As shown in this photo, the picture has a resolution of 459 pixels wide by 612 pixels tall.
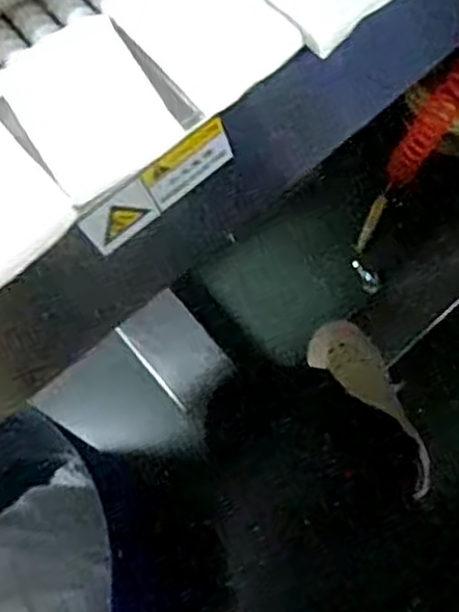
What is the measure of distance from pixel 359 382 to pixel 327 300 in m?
0.25

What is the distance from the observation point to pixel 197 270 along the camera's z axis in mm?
1206

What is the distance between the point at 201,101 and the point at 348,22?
0.10 m

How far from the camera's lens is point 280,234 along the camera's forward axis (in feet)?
4.14

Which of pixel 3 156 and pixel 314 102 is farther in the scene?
pixel 314 102

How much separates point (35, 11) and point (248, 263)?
2.352ft

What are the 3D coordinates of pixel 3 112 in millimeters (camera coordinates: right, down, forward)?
(-126, -111, 440)

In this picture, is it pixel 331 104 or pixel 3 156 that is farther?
pixel 331 104

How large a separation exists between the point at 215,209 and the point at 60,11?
2.181 ft

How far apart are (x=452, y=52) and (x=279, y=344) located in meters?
0.54

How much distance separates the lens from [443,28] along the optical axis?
1075 millimetres

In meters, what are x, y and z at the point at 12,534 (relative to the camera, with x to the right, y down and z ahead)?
(-0.248, 0.264, 0.955)

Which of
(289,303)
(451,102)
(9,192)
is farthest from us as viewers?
(289,303)

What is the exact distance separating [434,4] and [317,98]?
237mm

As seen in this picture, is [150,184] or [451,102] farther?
[451,102]

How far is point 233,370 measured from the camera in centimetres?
121.1

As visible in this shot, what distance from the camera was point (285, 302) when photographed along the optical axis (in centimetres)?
126.3

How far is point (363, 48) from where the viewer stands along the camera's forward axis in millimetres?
1149

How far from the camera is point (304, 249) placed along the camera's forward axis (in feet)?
4.19

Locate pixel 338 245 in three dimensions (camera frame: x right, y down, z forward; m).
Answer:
(0.191, -0.107, 1.293)

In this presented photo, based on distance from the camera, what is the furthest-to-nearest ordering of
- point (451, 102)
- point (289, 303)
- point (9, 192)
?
point (289, 303), point (451, 102), point (9, 192)

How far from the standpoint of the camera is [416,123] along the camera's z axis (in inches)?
47.32

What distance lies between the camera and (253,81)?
430 mm
